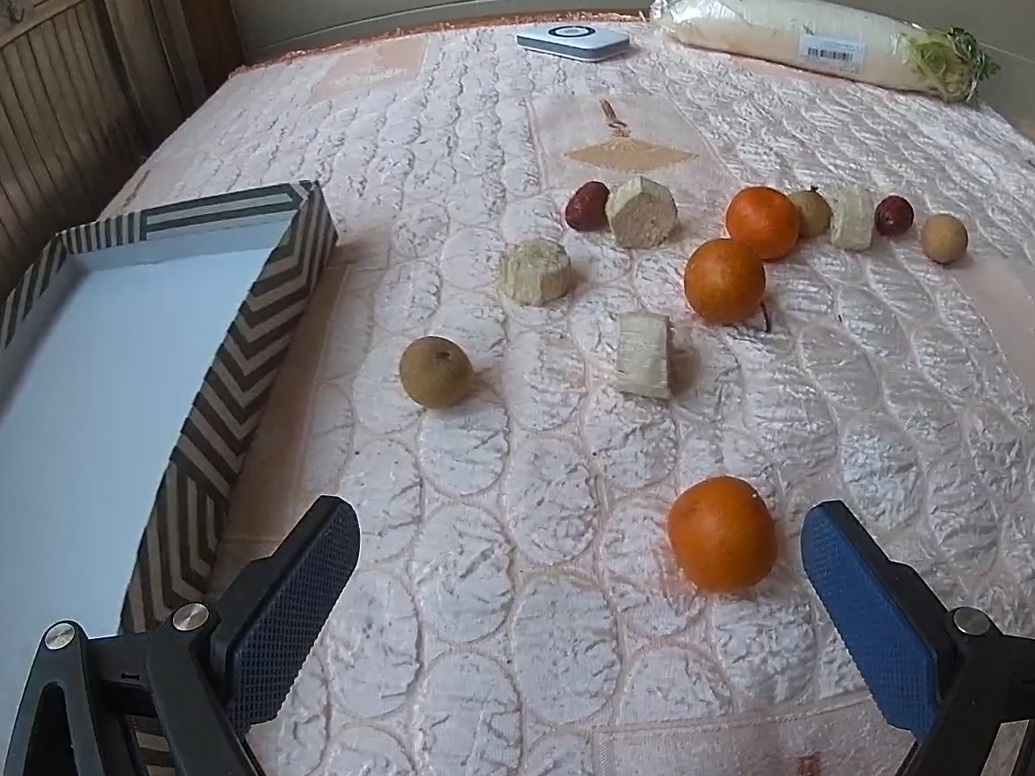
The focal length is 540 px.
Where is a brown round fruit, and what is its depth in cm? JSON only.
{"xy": [434, 370], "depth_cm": 17.1}
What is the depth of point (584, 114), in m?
0.335
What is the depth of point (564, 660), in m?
0.129
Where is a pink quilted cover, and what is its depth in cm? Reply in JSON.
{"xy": [552, 664], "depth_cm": 12.8}
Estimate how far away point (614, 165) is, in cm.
28.9
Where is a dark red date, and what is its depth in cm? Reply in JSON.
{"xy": [587, 206], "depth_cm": 24.0}
